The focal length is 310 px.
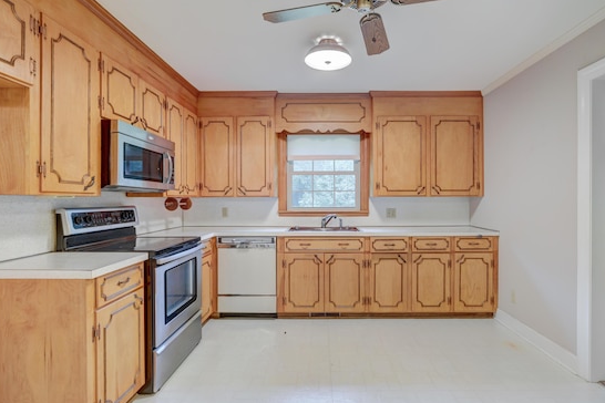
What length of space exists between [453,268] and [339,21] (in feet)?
8.34

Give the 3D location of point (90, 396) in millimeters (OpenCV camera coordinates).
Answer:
(-1024, 950, 1582)

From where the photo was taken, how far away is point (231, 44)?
2407mm

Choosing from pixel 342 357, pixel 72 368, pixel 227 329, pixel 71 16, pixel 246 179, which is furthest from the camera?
pixel 246 179

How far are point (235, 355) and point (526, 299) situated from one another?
2.54 meters

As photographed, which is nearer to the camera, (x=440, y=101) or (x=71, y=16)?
(x=71, y=16)

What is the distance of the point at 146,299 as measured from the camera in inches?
79.6

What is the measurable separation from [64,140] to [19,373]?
1.17 meters

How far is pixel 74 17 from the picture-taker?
6.11 feet

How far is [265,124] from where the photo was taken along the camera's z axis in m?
3.50

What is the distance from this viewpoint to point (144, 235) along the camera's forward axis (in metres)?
2.99

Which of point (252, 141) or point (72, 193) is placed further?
point (252, 141)

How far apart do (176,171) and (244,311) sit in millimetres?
1565

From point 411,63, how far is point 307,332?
2.60 meters

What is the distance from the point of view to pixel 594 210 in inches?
76.2

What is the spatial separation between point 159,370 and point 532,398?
236 centimetres

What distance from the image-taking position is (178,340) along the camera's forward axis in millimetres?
2315

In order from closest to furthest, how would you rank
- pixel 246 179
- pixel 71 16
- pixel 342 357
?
pixel 71 16, pixel 342 357, pixel 246 179

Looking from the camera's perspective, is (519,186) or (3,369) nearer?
(3,369)

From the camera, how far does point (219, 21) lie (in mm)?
2096

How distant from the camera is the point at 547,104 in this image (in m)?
2.34

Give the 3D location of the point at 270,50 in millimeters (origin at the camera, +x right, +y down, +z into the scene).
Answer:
(-241, -1198, 2473)

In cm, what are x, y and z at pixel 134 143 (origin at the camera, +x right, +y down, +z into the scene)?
(-115, -40, 222)
